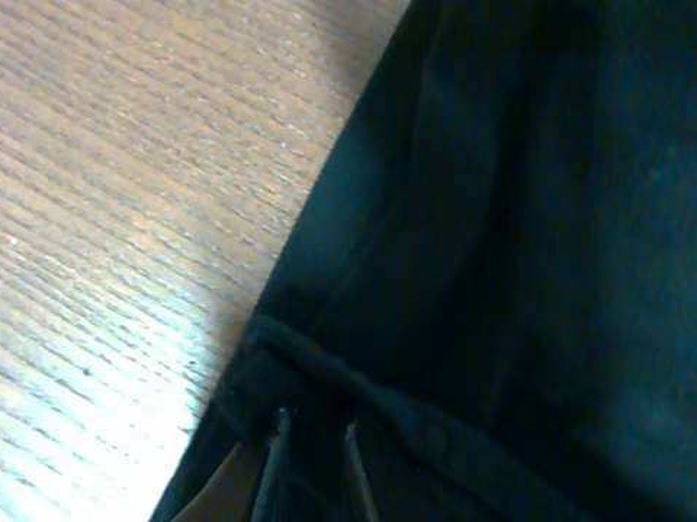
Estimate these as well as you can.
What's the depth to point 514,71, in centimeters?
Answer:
12.2 cm
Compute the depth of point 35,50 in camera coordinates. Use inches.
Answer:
4.4 in
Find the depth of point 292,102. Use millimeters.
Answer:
118 mm
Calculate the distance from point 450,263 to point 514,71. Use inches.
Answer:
2.0 in
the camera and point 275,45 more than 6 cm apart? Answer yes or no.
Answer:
yes
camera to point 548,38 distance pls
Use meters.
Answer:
0.125 m
